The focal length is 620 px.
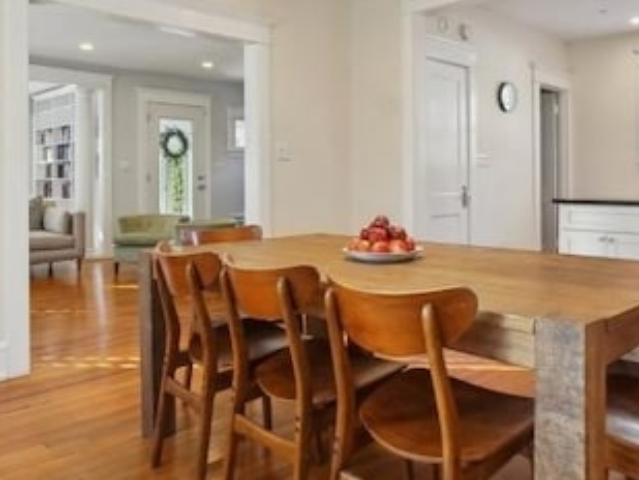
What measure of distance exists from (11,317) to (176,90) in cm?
576

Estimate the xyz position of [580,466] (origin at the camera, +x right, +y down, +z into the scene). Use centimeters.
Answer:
(52, 44, 125)

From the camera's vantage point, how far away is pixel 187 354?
7.88ft

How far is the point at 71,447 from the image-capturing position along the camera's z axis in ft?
8.45

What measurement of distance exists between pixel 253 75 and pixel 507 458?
3.55 m

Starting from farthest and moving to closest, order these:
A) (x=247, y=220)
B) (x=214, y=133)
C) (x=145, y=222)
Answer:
(x=214, y=133)
(x=145, y=222)
(x=247, y=220)

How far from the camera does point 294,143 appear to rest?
4.70m

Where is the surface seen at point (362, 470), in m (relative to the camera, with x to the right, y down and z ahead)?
(0.16, 0.81, 2.30)

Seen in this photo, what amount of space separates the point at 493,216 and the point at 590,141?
1.87 meters

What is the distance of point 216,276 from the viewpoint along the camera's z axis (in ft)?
6.76

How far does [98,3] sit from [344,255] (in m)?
2.32

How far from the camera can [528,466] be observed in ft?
7.68

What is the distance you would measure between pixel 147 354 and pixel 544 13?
186 inches

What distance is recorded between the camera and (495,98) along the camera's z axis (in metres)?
5.59

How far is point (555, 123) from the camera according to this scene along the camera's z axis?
21.8ft

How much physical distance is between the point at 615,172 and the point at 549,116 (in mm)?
937

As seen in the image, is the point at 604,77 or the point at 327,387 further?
the point at 604,77

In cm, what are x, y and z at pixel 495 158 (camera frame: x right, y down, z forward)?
(166, -78, 565)

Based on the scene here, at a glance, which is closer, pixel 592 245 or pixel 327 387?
pixel 327 387

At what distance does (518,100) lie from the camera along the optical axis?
5872mm

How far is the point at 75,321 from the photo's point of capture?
4.70 meters

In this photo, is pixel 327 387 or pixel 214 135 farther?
pixel 214 135

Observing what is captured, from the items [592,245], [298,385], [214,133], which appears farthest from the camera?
[214,133]
